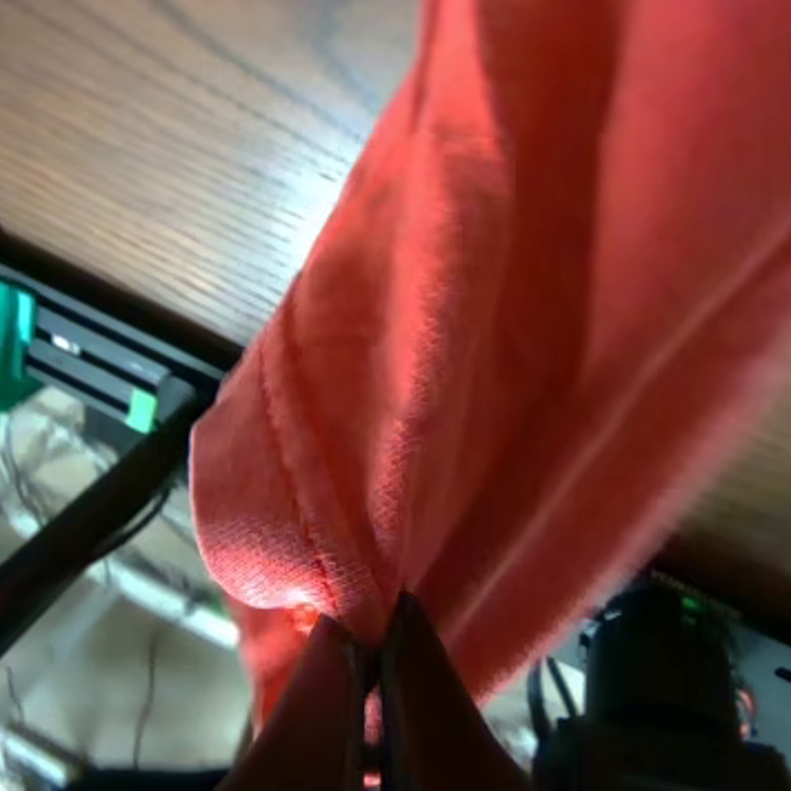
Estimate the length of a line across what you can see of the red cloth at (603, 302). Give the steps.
Physical size ≈ 20.0 cm
Edge pixels: (376, 128), (753, 418)
Size in the image = √((753 − 376)² + (418 − 128)²) = 476 px
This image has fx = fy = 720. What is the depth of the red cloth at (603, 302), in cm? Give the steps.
Depth = focal length × physical size ÷ size in the image = 720 × 20.0 ÷ 476 = 30.3 cm
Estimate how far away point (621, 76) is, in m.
0.26
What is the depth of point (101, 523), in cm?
28.1
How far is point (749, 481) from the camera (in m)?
0.32
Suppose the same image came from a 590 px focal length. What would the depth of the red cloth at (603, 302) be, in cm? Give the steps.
Depth = focal length × physical size ÷ size in the image = 590 × 20.0 ÷ 476 = 24.8 cm
